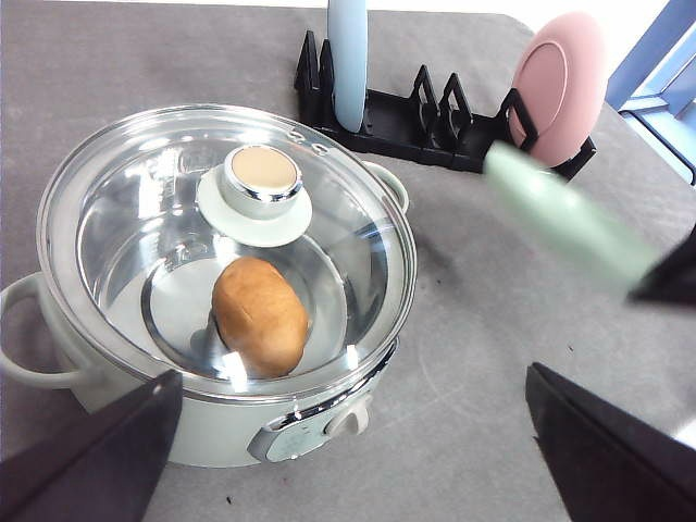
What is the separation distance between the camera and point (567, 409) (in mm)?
102

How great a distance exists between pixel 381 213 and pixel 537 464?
10.88 inches

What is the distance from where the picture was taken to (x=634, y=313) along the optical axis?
2.078 feet

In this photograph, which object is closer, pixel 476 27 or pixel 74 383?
pixel 74 383

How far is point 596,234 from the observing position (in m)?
0.386

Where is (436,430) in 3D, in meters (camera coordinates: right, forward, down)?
(0.067, 0.447, 0.154)

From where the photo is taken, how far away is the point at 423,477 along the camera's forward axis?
16.44 inches

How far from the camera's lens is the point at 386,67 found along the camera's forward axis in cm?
80.2

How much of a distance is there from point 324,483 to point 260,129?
0.285 meters

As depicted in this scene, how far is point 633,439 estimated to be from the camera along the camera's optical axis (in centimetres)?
8.8

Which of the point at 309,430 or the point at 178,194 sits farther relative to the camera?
the point at 178,194

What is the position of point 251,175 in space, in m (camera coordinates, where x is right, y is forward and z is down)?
(-0.064, 0.287, -0.049)

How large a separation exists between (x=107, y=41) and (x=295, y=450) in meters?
0.563

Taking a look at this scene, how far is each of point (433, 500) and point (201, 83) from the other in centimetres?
54.5

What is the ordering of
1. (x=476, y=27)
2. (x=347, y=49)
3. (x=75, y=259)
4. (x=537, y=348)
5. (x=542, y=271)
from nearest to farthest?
(x=75, y=259) → (x=347, y=49) → (x=537, y=348) → (x=542, y=271) → (x=476, y=27)

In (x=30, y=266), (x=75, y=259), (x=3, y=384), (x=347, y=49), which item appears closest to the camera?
(x=75, y=259)

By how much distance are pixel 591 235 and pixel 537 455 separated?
8.54 inches

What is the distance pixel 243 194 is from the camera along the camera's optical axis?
0.281 m

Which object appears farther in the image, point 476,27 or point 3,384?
point 476,27

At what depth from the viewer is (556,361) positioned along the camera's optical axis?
21.36 inches

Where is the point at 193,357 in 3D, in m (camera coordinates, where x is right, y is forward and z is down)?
(-0.126, 0.370, 0.072)

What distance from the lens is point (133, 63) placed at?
610mm

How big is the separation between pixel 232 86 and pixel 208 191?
0.397 meters
